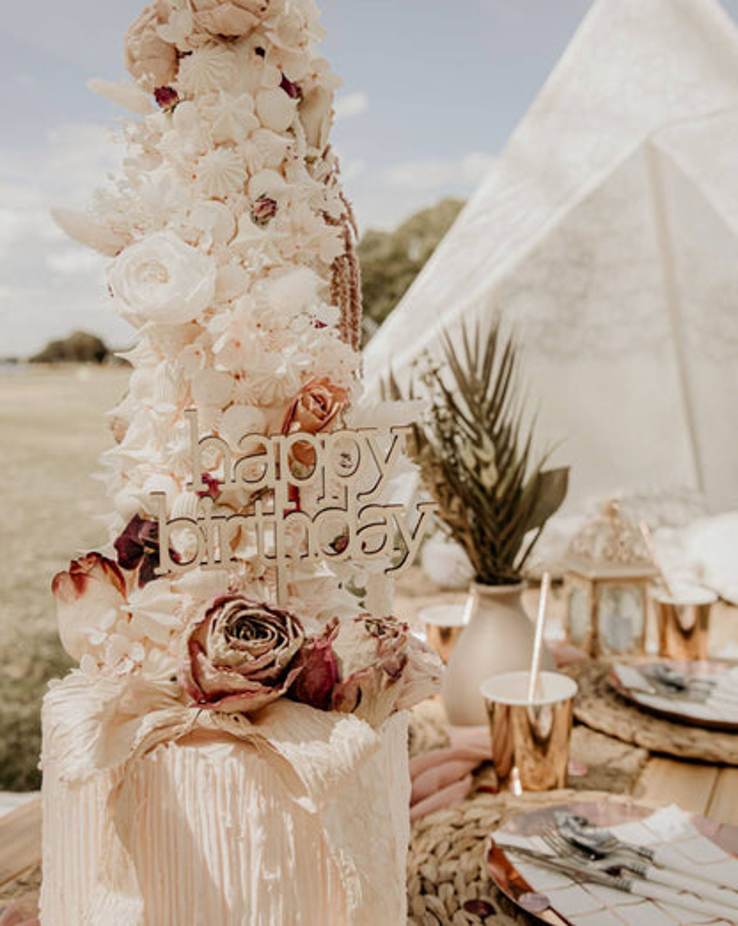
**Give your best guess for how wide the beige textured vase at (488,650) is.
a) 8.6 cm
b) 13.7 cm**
a) 8.6 cm

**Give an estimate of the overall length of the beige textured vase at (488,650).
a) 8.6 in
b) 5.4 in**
b) 5.4 in

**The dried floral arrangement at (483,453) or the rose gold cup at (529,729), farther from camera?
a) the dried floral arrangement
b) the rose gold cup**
a) the dried floral arrangement

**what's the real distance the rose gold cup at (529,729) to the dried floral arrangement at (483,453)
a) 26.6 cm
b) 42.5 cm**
a) 26.6 cm

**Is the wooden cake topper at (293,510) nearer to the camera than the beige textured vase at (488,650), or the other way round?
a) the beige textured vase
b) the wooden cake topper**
b) the wooden cake topper

